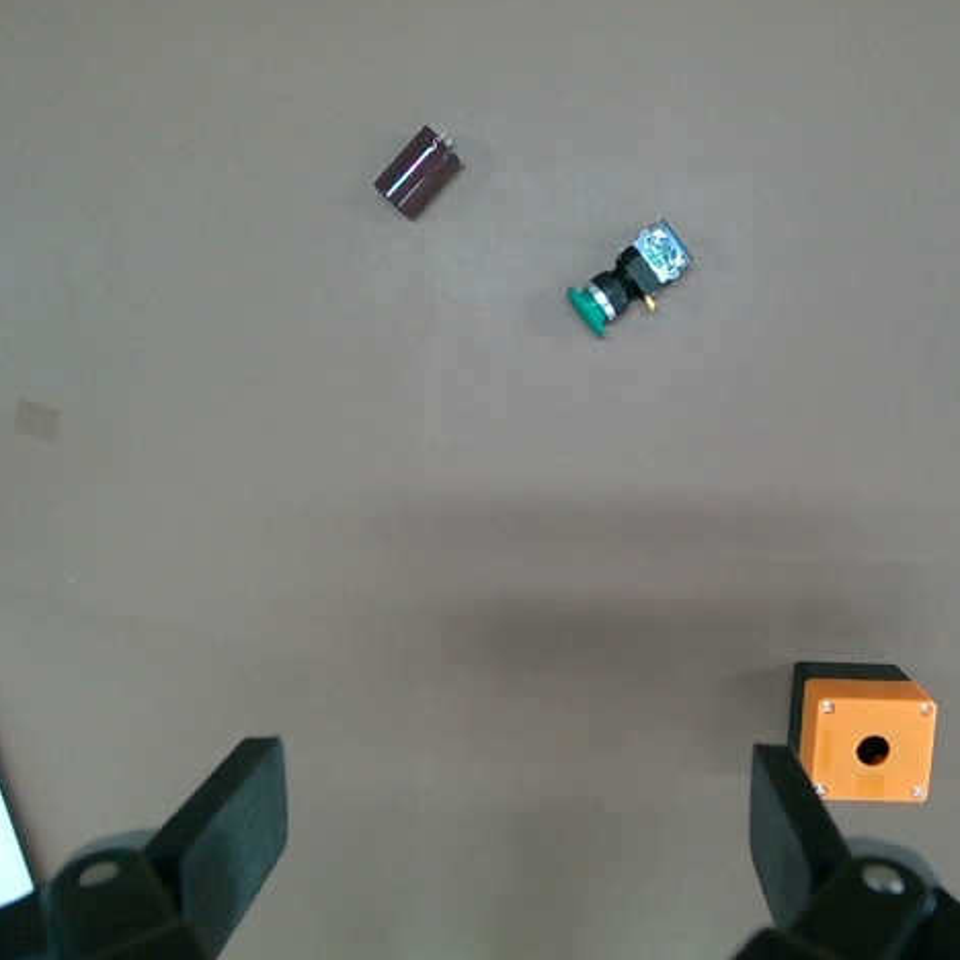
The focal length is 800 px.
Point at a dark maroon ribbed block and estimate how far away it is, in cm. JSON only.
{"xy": [423, 165], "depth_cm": 50.2}
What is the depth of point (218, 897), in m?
0.12
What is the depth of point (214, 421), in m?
0.55
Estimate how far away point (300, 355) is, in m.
0.54
